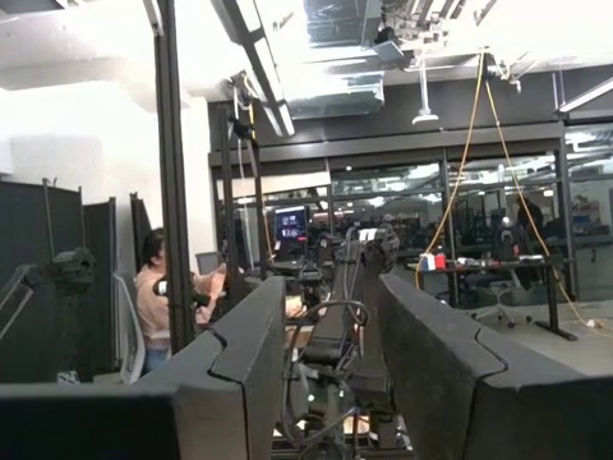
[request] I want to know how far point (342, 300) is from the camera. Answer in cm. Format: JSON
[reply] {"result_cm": 63.8}
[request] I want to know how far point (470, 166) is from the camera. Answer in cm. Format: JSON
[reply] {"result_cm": 464.8}
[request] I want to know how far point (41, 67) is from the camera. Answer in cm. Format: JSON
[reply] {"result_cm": 372.2}
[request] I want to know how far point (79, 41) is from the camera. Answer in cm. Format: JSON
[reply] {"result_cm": 342.1}
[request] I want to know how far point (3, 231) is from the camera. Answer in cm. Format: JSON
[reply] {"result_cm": 262.0}
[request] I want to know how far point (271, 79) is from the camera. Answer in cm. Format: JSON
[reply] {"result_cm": 294.3}
